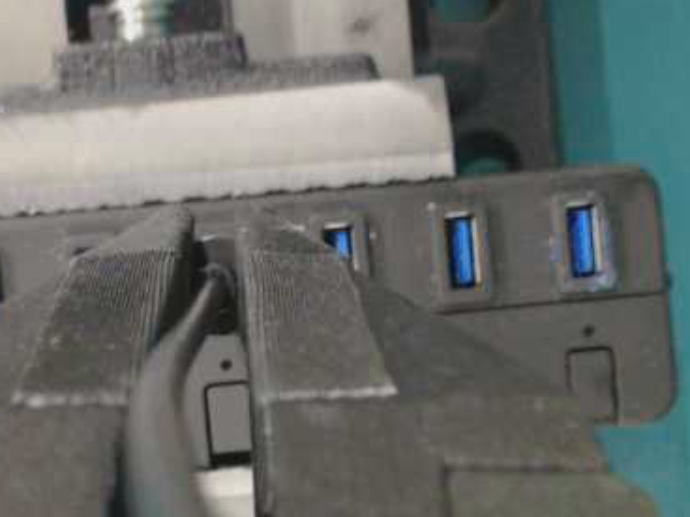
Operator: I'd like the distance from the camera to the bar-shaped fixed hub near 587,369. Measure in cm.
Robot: Roughly 21.3 centimeters.
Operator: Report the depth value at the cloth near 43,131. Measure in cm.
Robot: I'd need a view that shows the cloth, and this one doesn't.
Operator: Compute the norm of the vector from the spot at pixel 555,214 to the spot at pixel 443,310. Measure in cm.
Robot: The distance is about 2.5 centimeters.
